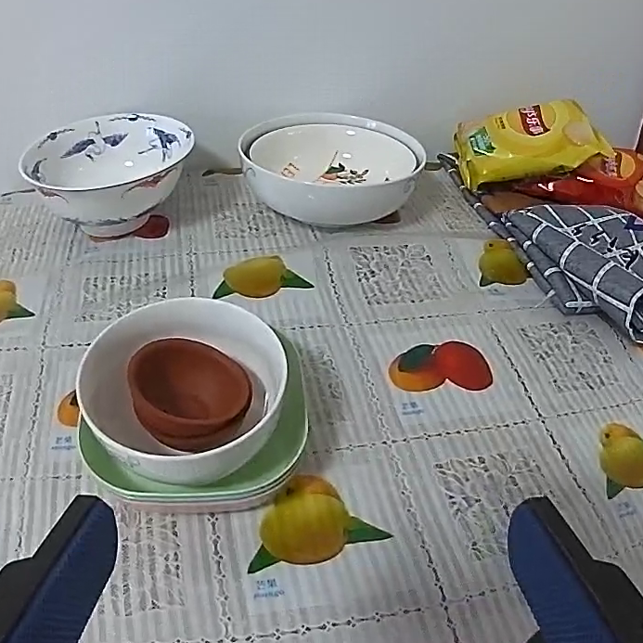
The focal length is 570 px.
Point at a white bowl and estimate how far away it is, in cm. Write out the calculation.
Position in the image: (102, 394)
Edges: (80, 368), (280, 409)
Size in pixels = sqrt((280 - 80)**2 + (409 - 368)**2) = 204 px
Actual size ~ 12.2 cm
Distance = focal length * actual size / size in pixels = 570 * 12.2 / 204 = 34.1 cm
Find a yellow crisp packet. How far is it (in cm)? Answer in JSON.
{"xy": [541, 139], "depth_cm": 59.2}
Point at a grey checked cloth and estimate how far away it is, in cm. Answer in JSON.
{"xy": [597, 261], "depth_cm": 46.1}
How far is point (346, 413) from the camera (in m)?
0.400
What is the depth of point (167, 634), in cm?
27.6
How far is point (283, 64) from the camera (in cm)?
60.0
